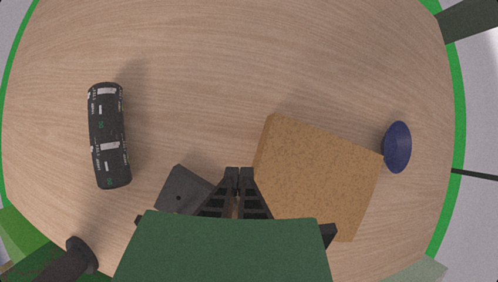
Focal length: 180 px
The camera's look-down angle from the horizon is 84°.
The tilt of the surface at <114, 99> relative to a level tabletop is 71°.
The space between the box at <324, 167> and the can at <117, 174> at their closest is 15 cm.
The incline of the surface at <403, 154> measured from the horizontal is 51°.
